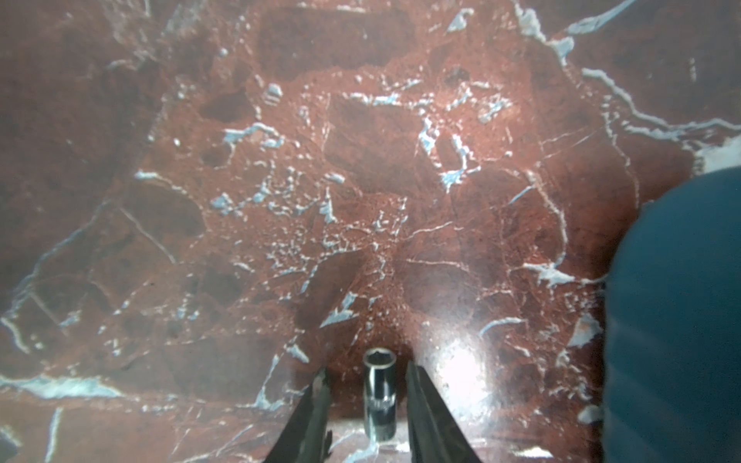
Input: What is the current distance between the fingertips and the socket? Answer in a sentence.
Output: The distance separating the socket from the fingertips is 0.9 cm.
